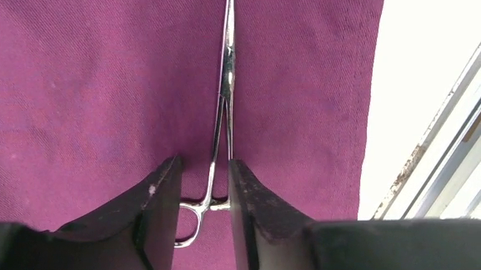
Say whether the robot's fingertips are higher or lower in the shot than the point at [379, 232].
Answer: higher
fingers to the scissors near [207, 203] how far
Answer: 2.2cm
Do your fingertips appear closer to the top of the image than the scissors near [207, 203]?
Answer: yes
